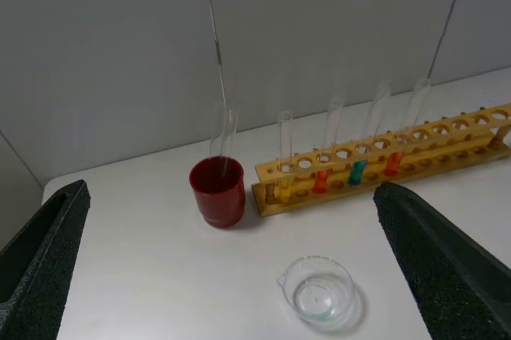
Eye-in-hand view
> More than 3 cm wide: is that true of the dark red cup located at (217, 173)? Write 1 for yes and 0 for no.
1
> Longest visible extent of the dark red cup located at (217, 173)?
Roughly 11.0 cm.
